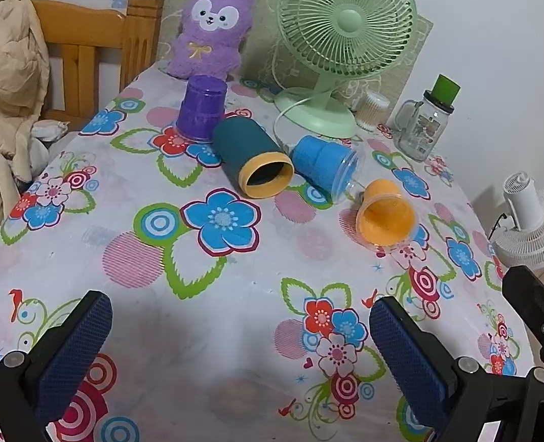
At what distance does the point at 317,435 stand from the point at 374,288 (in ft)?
0.566

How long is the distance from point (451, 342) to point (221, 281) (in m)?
0.275

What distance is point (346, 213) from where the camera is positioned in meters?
0.403

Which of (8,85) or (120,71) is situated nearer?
(8,85)

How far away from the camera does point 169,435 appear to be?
171mm

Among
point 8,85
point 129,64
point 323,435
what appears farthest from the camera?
point 129,64

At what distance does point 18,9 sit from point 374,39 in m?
0.715

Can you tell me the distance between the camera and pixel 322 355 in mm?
254

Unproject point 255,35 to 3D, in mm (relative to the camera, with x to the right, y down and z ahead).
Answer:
(-27, -390, 572)

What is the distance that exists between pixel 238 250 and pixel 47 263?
0.184 metres

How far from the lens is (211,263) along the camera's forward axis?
286 mm

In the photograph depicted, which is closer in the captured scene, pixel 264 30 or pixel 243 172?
pixel 243 172

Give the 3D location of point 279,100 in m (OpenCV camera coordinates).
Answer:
(0.018, -0.233, 0.573)

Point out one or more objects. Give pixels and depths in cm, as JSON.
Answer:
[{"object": "purple plush toy", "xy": [212, 29], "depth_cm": 48.0}, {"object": "orange cup", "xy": [385, 212], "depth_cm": 38.7}, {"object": "blue cup", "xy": [324, 160], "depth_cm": 38.0}, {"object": "green desk fan", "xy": [342, 29], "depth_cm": 37.9}, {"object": "purple cup", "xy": [201, 108], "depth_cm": 37.7}]

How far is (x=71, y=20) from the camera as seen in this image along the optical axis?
470 millimetres

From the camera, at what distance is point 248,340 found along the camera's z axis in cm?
24.4

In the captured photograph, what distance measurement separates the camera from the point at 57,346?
0.223 ft

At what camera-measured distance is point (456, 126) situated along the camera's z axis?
703 mm
